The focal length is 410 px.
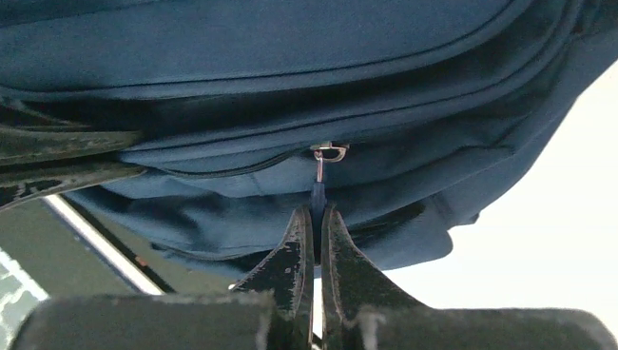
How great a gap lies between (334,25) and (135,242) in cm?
23.0

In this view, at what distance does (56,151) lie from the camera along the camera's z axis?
5.23 inches

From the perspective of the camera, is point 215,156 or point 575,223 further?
point 575,223

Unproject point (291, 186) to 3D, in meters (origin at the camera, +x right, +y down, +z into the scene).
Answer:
(-0.007, 0.005, 0.160)

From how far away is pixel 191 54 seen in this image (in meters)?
0.135

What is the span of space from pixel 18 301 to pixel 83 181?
260 mm

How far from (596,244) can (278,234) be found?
16.9cm

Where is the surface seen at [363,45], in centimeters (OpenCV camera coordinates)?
(1.7, -4.0, 12.6)

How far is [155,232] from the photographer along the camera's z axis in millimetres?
179

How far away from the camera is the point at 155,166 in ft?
0.521

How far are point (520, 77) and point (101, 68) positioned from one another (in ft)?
0.459

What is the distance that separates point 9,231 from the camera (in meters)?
0.322

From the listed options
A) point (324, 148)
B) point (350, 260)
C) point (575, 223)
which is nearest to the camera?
point (350, 260)

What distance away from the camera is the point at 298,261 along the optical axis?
95 millimetres

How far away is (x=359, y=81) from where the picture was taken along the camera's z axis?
13.3cm

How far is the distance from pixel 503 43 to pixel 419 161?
0.162 feet

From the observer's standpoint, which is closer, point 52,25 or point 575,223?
point 52,25

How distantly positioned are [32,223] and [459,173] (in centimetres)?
31.3

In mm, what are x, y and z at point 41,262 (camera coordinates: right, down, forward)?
(-204, 67, 317)

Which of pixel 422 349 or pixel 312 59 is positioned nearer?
pixel 422 349

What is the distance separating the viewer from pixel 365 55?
126mm

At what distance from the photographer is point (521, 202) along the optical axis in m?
0.216

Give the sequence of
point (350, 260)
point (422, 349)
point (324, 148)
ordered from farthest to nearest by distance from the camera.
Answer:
point (324, 148) → point (350, 260) → point (422, 349)
